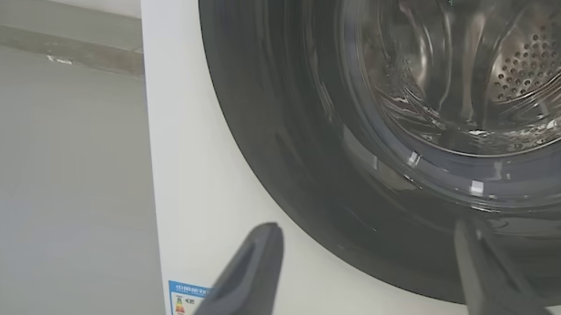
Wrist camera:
The point at (539, 89) and the point at (190, 178): which of them is farther from the lens?
1) the point at (190, 178)
2) the point at (539, 89)
1
How far does the point at (539, 89) sit from the point at (196, 120)?
1) 7.4 inches
2) 16.6 inches
3) 11.1 inches
4) 4.9 inches
3
Please determine whether the point at (109, 228) is closer to the camera than the point at (196, 120).
1) Yes
2) No
2
Please identify which of the point at (551, 256) and the point at (55, 16) is nearest the camera.
1) the point at (551, 256)
2) the point at (55, 16)
1
What depth does the camera see the point at (361, 3) at?
1) 6.7 inches
2) 12.5 inches
2
